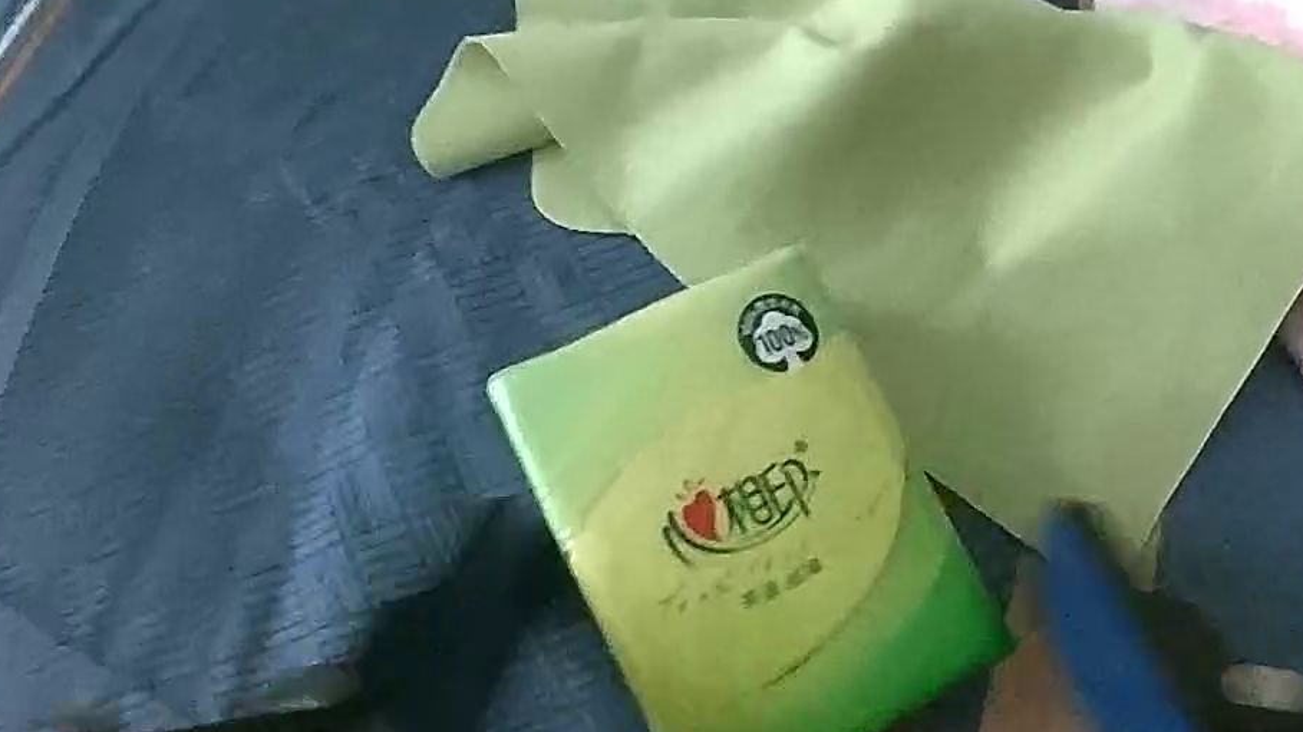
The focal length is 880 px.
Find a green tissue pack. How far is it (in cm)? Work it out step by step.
Position in the image: (751, 546)
Edges: (586, 606), (906, 448)
Span in pixels = sqrt((906 - 586)^2 + (606 - 448)^2) = 357 px
Actual span ≈ 4.5 cm
Depth = focal length * actual span / span in pixels = 880 * 4.5 / 357 = 11.1 cm
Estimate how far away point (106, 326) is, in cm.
11.6
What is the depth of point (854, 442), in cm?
11.1
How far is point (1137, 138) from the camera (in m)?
0.141
